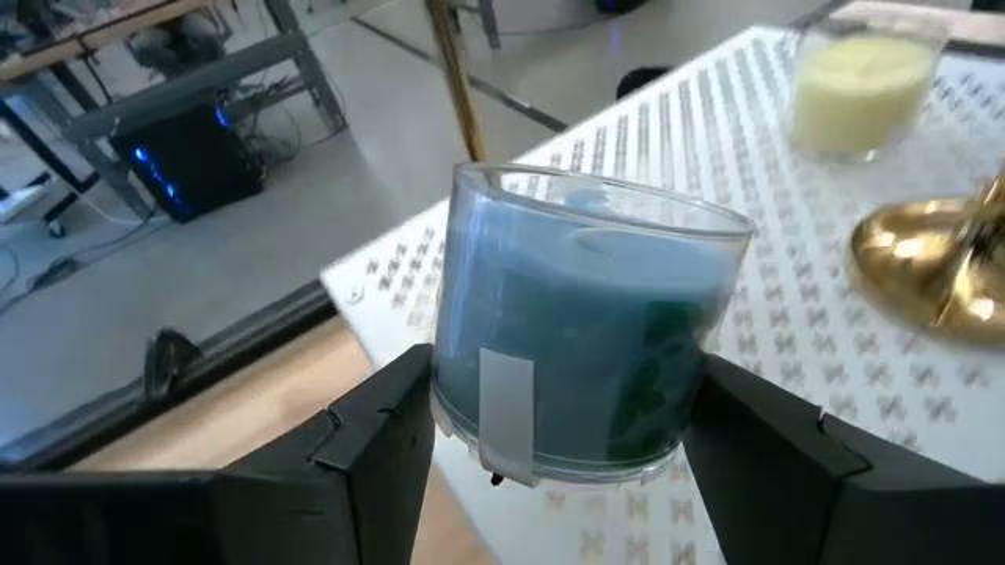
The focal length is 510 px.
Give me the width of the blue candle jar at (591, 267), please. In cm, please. 4.1
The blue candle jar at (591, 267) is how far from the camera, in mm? 67
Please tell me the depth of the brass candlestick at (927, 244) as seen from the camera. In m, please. 0.163
